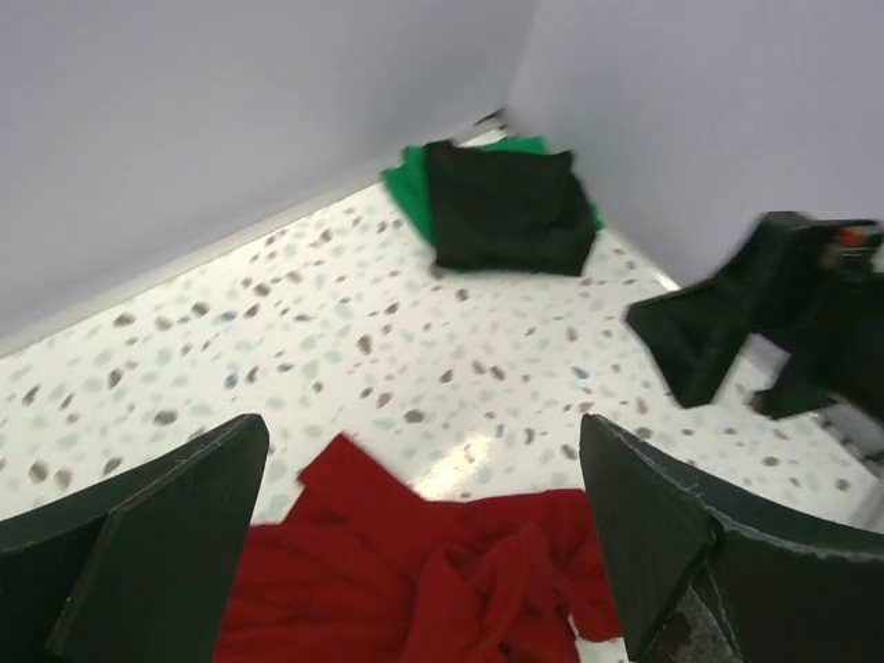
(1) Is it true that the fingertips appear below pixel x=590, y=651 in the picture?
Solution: Nope.
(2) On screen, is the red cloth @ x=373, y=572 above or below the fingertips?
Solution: The red cloth @ x=373, y=572 appears below the fingertips in the picture.
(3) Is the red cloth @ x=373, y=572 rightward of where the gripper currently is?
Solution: nope
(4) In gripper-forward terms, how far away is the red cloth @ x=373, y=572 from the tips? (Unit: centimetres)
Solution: Roughly 8.4cm ahead of the tips.
